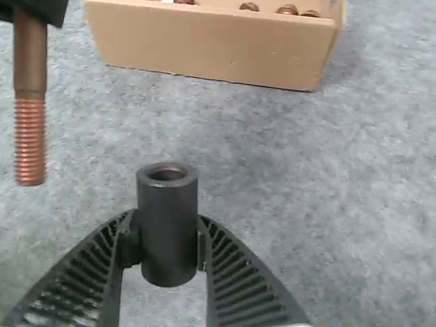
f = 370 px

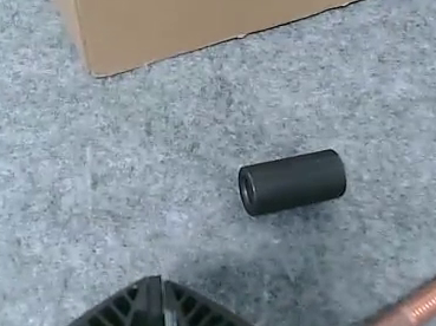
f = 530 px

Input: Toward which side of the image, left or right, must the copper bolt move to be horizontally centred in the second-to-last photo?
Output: Right.
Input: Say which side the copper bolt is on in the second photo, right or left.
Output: Right.
